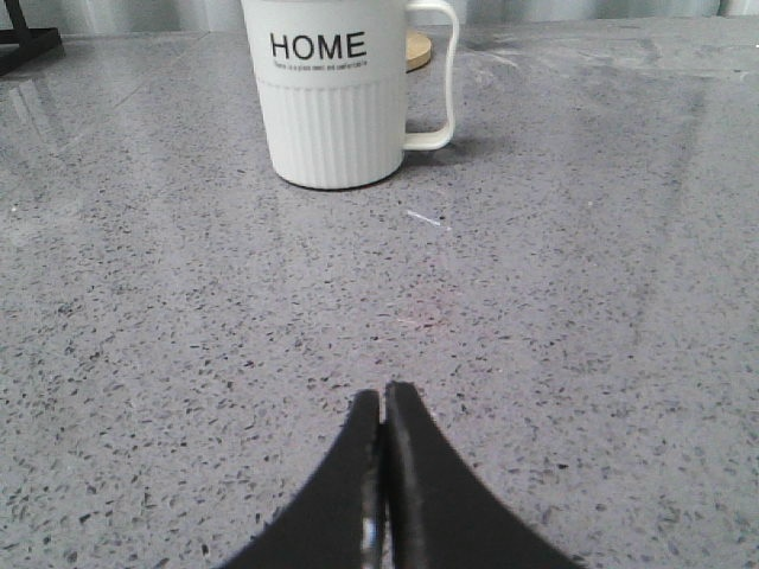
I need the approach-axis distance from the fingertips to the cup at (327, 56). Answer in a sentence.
Along where the gripper points, the separation between its tips and the cup at (327, 56) is 191mm.
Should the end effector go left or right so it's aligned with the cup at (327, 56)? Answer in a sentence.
To reach the cup at (327, 56), the hand has to go left.
